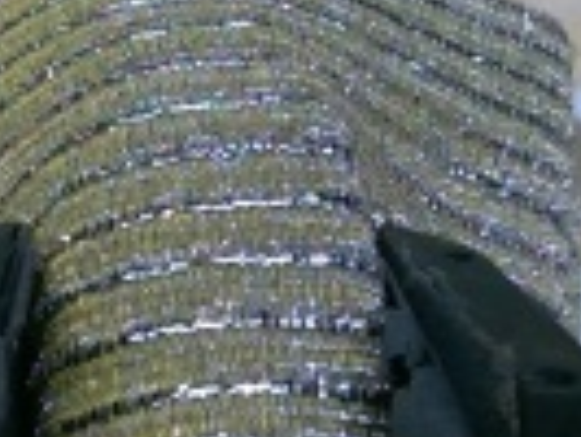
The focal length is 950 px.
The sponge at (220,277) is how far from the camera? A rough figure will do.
Approximately 9 centimeters
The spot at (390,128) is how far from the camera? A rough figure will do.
Approximately 13 centimeters
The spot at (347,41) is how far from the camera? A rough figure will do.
Approximately 13 centimeters
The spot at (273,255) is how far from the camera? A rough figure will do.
Approximately 10 centimeters
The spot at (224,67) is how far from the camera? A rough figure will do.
Approximately 11 centimeters
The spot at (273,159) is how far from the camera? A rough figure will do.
Approximately 10 centimeters
